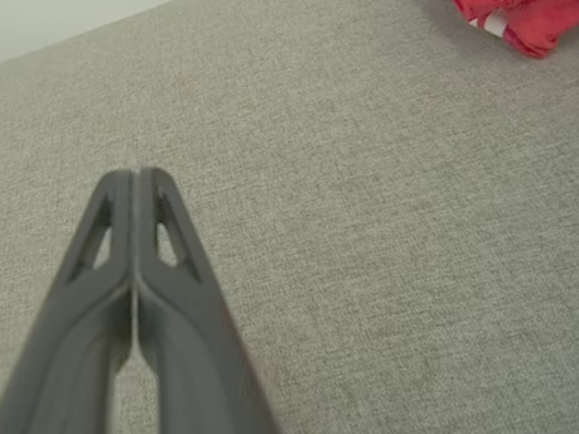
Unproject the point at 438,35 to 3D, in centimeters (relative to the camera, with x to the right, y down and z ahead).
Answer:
(6.9, -8.7, 30.8)

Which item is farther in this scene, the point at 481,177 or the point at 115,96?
the point at 115,96

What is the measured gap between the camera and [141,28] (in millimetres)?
413

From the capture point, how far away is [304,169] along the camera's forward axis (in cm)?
25.5

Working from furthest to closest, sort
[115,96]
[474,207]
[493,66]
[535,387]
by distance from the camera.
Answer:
[115,96]
[493,66]
[474,207]
[535,387]

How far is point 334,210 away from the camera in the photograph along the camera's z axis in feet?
0.780

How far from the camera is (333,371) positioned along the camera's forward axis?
7.73 inches

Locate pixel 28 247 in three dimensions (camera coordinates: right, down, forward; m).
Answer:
(-0.113, 0.014, 0.254)

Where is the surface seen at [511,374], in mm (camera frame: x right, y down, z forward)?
(60, 43, 189)

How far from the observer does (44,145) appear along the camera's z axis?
1.026ft

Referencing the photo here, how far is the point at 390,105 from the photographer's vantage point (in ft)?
0.901

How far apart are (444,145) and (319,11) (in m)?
0.143

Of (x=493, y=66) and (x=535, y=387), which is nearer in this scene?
(x=535, y=387)

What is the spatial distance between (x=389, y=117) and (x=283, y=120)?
4.5 centimetres

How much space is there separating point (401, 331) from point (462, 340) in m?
0.017

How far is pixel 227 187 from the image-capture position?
0.842ft

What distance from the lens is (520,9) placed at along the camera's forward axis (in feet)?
0.863

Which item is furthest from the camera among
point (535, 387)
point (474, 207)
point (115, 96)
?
point (115, 96)

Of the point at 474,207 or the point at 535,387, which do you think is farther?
the point at 474,207

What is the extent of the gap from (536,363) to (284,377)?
0.070 meters

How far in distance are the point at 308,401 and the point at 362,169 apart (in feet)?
0.314

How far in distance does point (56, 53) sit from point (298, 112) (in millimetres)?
235

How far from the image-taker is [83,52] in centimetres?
40.6
